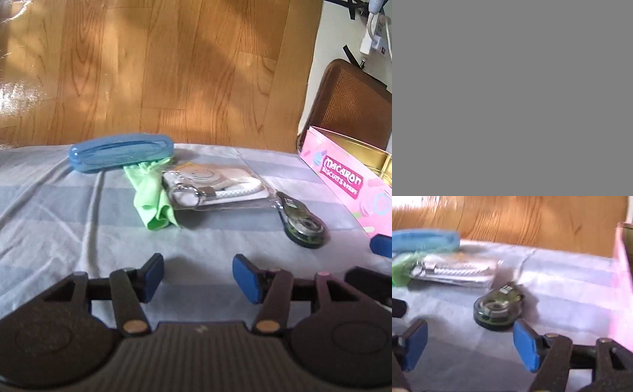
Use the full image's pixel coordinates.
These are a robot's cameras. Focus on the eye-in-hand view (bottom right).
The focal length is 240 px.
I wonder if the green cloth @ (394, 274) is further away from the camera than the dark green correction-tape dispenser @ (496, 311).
yes
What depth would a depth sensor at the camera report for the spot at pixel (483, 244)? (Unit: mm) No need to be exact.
472 mm
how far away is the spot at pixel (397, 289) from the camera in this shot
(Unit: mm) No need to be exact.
289 mm
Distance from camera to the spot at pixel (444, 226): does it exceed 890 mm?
no
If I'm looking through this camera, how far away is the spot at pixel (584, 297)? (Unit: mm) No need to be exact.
306 mm
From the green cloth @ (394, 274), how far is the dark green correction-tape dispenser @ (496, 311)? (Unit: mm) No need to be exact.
143 mm
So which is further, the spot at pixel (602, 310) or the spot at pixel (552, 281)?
the spot at pixel (552, 281)
